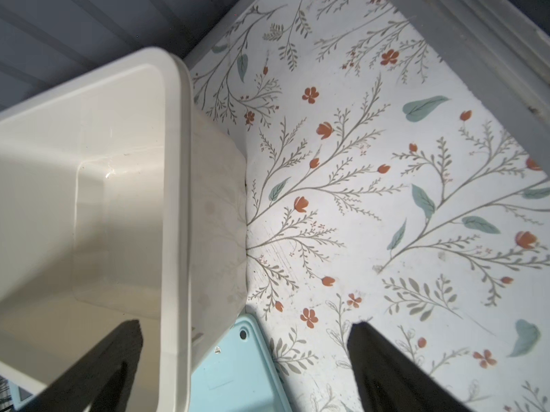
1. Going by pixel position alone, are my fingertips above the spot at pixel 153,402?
yes
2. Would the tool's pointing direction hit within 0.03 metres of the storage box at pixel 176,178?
no
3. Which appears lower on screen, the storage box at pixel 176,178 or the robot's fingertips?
the robot's fingertips
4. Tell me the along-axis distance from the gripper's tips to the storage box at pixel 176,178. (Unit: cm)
5.8 centimetres
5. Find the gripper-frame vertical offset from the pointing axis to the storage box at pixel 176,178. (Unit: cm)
up 4.1 centimetres
